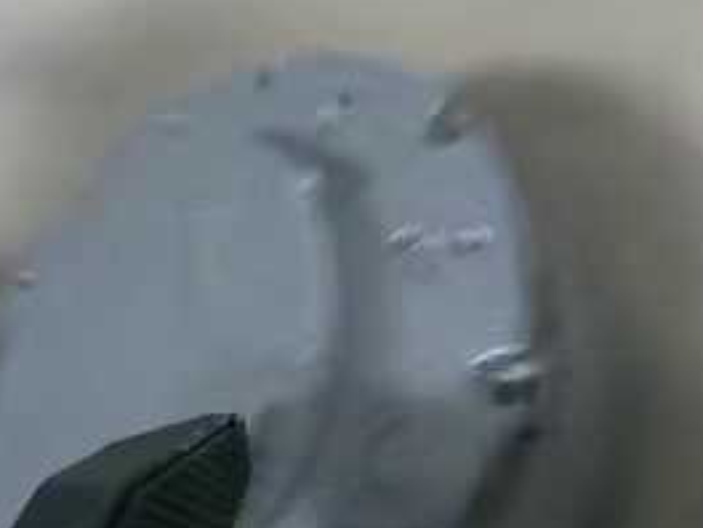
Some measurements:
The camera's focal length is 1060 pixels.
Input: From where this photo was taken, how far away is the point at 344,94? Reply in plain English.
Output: It's roughly 12.9 cm from the lens.
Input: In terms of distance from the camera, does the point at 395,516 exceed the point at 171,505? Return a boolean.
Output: true
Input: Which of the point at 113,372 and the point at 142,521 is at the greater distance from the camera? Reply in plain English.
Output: Looks like the point at 113,372.
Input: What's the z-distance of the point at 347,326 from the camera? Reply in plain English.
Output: It's 11.3 cm away.
